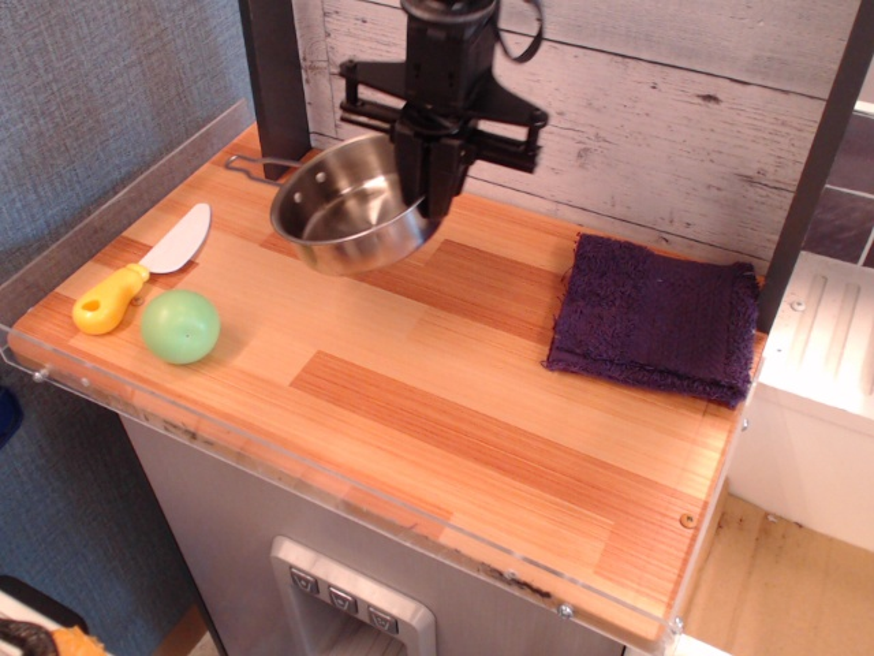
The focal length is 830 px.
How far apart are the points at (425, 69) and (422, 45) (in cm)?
1.1
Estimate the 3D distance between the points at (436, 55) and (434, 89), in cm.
1.7
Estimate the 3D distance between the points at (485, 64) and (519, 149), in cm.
4.3
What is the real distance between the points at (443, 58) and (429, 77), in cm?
1.3
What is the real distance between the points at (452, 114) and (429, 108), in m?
0.011
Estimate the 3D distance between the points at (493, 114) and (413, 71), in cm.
4.1
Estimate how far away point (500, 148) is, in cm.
39.1
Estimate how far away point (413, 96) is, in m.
0.382
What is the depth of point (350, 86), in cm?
40.2
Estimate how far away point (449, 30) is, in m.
0.343
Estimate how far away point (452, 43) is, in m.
0.355
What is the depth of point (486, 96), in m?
0.387
